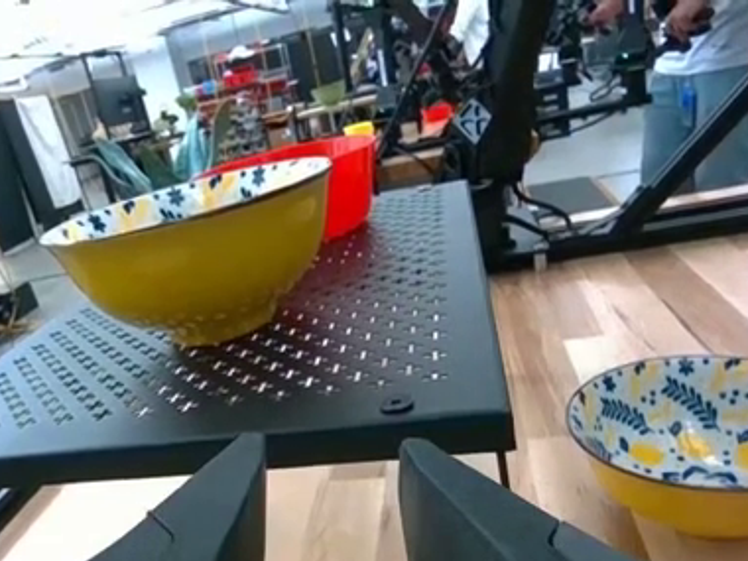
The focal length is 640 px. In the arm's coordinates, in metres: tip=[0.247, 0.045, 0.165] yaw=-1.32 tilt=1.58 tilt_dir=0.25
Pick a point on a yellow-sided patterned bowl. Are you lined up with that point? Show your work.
Yellow-sided patterned bowl: pixel (725, 439)
Going straight down, the gripper lands: below the image
Gap right in the image ~ 0.197 m
Gap up in the image ~ 0.209 m
Image right, in the arm's axes = (cos(yaw), sin(yaw)) = (cos(-1.32), sin(-1.32)) = (0.248, -0.969)
Image up, in the arm's axes = (-sin(yaw), cos(yaw)) = (0.969, 0.248)
Move = gap right * image right + gap up * image up = 0.197 * (0.248, -0.969) + 0.209 * (0.969, 0.248) = (0.251, -0.139) m
New position = tip + move = (0.247, 0.045) + (0.251, -0.139) = (0.498, -0.094) m
Distance to move = sqrt(0.251**2 + (-0.139)**2) = 0.287 m
Lined up (within 0.02 m)? 0.287 >= 0.02, so no
